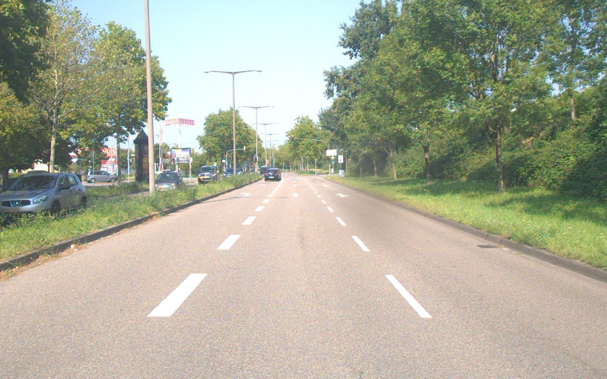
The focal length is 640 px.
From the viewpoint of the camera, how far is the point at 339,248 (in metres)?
13.7

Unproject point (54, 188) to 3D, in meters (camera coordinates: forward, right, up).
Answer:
(20.05, -7.86, 0.02)

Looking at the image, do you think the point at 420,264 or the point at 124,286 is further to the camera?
the point at 420,264

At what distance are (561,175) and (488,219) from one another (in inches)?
389

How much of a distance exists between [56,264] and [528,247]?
8818mm

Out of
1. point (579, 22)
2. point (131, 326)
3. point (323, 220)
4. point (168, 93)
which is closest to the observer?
point (131, 326)

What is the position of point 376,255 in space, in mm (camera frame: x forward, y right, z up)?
(12318, 1395, -1212)

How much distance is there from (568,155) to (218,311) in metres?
23.6

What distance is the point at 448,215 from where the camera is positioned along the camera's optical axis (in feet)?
65.4

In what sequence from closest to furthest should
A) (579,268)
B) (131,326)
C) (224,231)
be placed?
1. (131,326)
2. (579,268)
3. (224,231)

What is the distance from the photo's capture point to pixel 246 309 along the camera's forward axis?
7.32 m

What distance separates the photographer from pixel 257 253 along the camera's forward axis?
487 inches

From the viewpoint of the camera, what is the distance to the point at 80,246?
12.9 m

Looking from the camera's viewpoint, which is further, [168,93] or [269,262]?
[168,93]

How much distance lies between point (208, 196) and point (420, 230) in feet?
56.6

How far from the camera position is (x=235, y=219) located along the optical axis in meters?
20.8

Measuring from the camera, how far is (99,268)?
10.3 meters

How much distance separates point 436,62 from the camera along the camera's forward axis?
83.1 feet

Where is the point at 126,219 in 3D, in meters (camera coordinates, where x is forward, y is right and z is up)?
(17.29, -4.82, -0.78)

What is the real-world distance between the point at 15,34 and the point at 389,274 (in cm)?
1790

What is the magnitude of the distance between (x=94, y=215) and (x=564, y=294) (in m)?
11.7

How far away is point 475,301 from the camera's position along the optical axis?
25.8 feet

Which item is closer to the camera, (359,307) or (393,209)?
(359,307)
